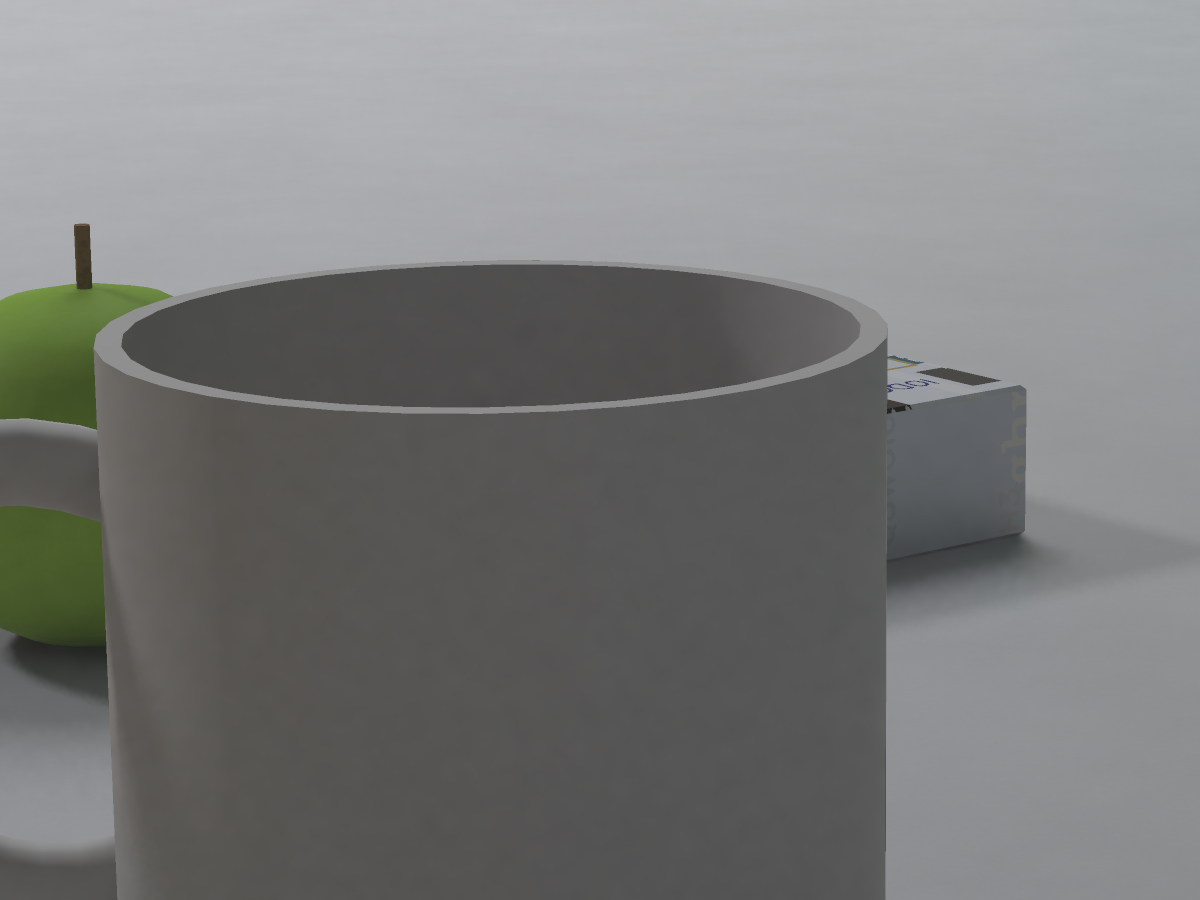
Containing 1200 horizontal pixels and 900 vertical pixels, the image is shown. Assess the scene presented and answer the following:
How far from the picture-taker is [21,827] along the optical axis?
532mm

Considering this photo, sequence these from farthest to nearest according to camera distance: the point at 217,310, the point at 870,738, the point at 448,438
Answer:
1. the point at 217,310
2. the point at 870,738
3. the point at 448,438

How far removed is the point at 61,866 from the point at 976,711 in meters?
0.180

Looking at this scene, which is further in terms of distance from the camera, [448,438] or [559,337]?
[559,337]

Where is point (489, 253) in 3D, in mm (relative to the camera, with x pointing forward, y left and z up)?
(972, 28, 49)

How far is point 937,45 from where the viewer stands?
137.6cm

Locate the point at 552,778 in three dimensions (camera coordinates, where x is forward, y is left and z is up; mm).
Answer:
(399, 5, -34)

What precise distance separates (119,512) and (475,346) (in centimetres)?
7.0

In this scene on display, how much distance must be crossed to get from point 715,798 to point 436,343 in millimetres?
90

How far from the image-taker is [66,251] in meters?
0.983

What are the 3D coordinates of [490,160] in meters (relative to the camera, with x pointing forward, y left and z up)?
(1.124, 0.032, 0.084)

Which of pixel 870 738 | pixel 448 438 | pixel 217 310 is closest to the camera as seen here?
pixel 448 438

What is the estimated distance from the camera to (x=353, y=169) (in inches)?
43.72

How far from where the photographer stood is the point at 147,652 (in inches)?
16.41

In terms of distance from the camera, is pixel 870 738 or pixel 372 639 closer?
pixel 372 639

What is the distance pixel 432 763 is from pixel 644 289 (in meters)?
0.091

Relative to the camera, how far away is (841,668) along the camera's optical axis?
418 mm

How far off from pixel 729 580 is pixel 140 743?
69mm

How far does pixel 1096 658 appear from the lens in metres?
0.607

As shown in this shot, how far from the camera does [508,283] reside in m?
0.474

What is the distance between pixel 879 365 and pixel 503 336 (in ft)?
0.223

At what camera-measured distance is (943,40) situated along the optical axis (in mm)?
1390
